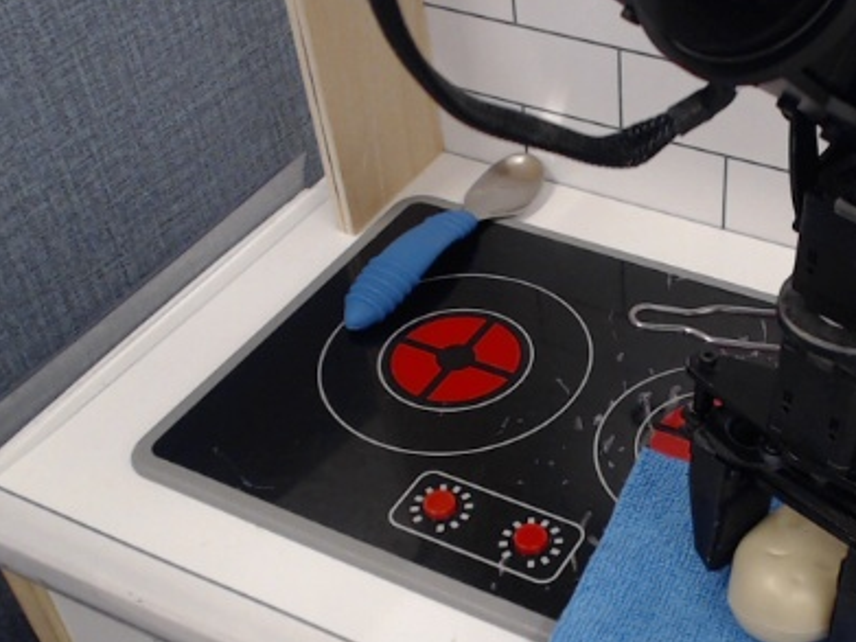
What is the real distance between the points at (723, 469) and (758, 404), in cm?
2.4
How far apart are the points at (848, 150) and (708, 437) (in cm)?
9.6
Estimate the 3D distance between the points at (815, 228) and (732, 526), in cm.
12.1
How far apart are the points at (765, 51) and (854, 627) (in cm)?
19.6
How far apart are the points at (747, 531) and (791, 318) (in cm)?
10.9
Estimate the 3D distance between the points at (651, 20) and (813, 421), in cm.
14.6
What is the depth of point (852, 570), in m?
0.373
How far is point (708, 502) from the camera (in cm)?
40.9
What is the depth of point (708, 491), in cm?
40.6
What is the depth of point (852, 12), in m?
0.231
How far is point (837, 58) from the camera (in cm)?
26.0
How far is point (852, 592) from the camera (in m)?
0.377
